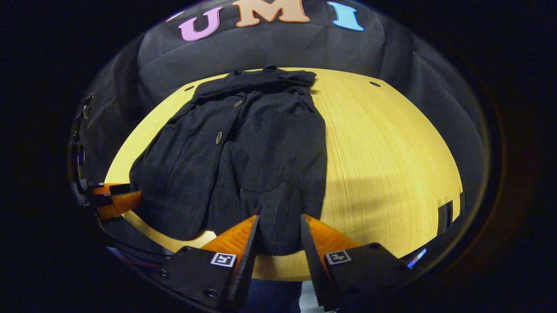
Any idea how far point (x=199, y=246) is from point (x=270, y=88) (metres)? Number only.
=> 0.383
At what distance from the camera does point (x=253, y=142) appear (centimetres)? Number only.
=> 20.6
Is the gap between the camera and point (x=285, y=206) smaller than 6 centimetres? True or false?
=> false
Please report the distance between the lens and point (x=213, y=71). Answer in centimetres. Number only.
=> 55.1
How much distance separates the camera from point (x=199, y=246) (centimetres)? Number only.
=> 13.2
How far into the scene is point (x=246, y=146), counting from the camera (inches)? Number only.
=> 8.0
